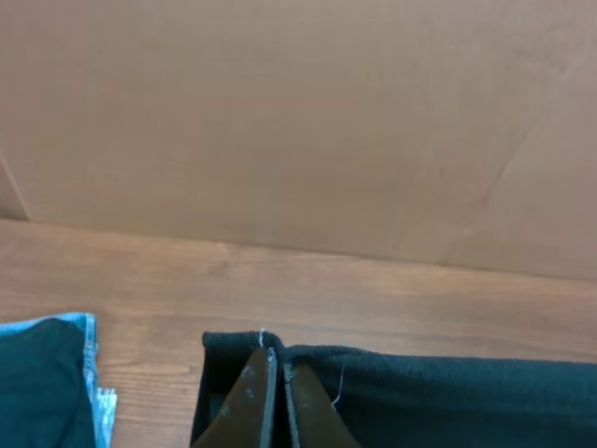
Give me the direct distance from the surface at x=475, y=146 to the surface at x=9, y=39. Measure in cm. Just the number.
67.5
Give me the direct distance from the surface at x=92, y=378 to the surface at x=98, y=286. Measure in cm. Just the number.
19.5
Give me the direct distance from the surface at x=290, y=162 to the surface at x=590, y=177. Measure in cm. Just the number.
49.2
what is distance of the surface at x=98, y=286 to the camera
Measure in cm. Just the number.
66.5
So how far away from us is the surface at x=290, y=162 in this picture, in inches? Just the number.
25.6
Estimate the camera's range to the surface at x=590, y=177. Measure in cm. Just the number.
67.7
